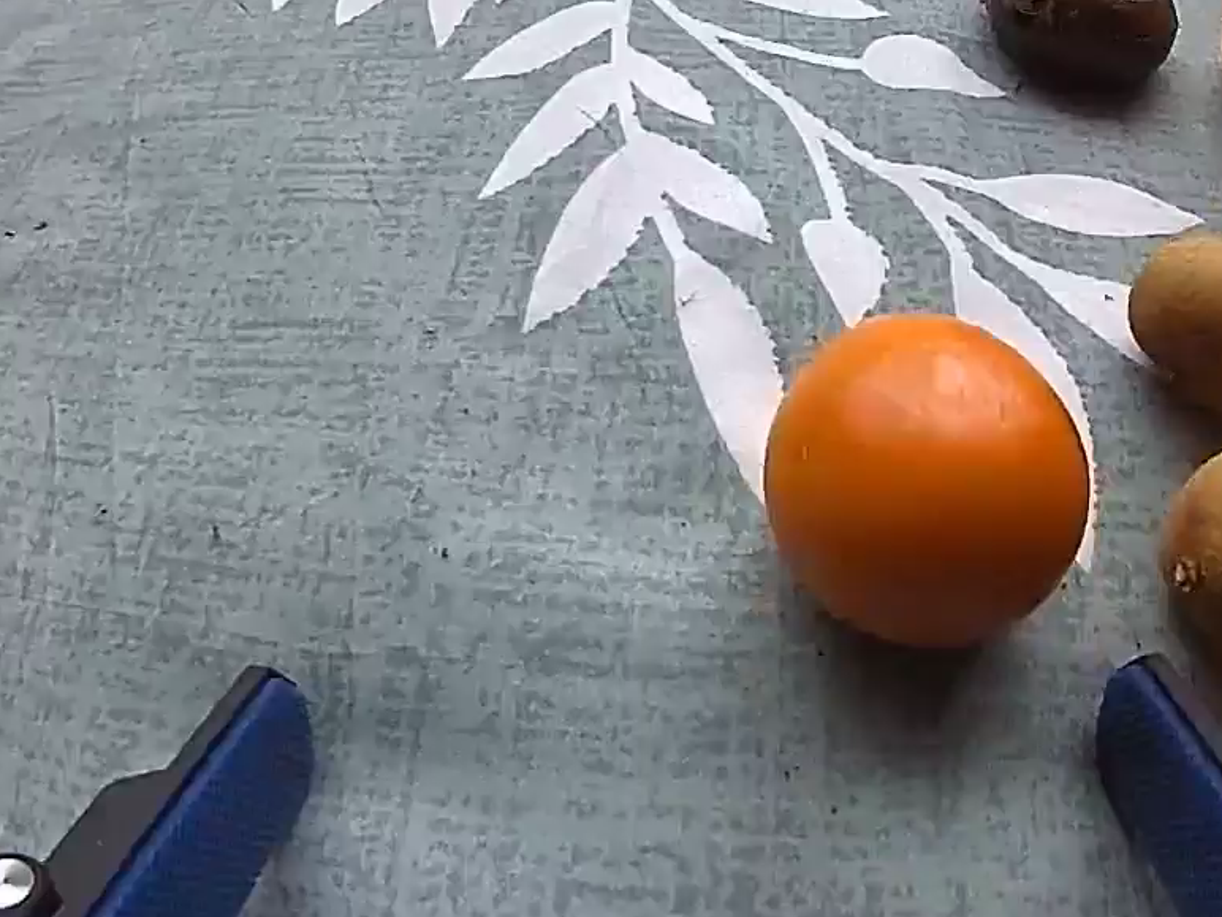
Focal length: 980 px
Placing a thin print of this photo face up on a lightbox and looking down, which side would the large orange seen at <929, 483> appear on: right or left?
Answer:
Right
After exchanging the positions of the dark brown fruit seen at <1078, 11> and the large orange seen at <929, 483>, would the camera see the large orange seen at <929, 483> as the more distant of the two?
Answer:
Yes
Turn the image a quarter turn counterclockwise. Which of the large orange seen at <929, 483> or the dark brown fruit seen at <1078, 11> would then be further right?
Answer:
The large orange
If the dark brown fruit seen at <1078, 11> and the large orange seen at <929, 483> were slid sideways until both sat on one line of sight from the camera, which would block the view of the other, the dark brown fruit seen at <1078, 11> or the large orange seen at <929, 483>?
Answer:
The large orange
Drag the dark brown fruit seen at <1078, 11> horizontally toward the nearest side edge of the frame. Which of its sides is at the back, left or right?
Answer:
Left
